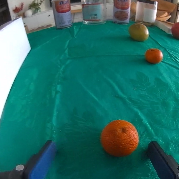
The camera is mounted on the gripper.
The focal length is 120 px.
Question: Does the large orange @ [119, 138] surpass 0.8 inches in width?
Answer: yes

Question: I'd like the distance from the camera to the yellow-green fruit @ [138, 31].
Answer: 9.6 inches

